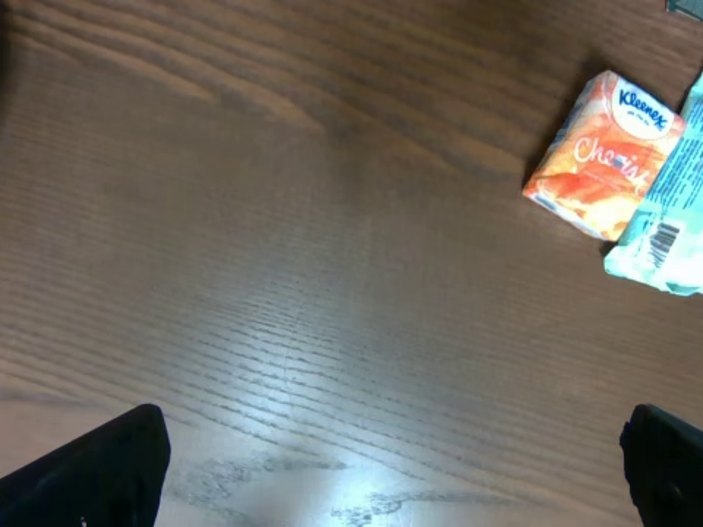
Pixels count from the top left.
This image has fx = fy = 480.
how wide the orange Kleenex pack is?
0.054 m or so.
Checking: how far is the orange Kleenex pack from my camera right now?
Estimated at 0.239 m.
